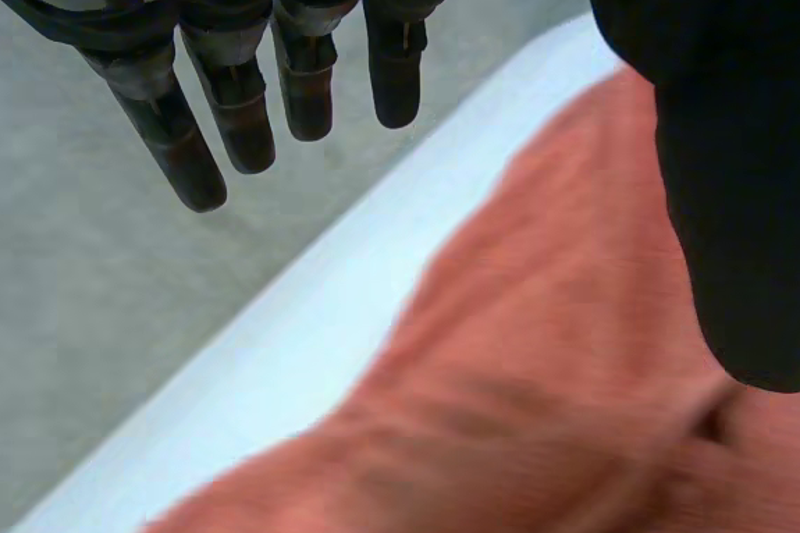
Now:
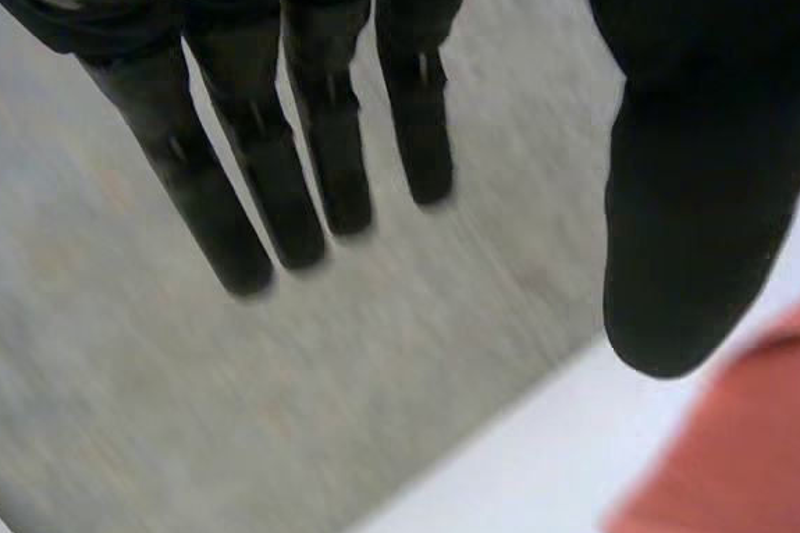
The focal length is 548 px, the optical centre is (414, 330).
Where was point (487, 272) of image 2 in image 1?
[166, 212]
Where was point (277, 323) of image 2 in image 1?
out of view
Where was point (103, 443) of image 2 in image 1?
out of view
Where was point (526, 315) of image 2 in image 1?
[214, 250]
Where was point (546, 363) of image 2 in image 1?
[241, 292]
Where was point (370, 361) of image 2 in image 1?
[51, 314]
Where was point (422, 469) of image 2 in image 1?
[131, 407]
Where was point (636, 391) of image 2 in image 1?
[291, 313]
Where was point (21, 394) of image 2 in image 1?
out of view
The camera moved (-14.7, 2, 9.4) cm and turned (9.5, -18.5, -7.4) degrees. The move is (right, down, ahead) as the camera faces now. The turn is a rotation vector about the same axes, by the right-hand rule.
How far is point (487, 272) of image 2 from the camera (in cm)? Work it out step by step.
Match in image 1: (166, 212)
Lens distortion: small
Without the rotation = (166, 212) rotated by (-9.5, 18.5, 7.4) degrees = (370, 294)
Disparity in x = 370 - 487 = -117 px
Pixels from centre = 370 - 414 = -44 px
Depth = (focal length * move right - pixels from centre * move ahead) / disparity = (548 * (-14.7) - (-44) * 9.4) / (-117) = (-8055.6 - (-413.6)) / (-117) = -7642 / (-117) = 65.3 cm
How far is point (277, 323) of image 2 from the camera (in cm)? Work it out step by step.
Match in image 1: out of view, so can't triangulate
Estimated depth ~ 58.9 cm
